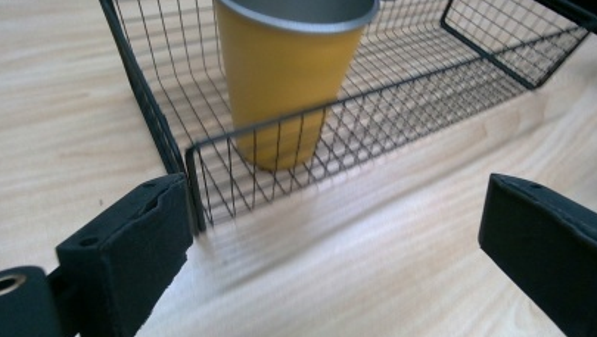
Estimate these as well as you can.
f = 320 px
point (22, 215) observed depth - 184 millimeters.
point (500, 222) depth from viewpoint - 81 millimeters.
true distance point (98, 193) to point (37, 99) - 106 millimeters.
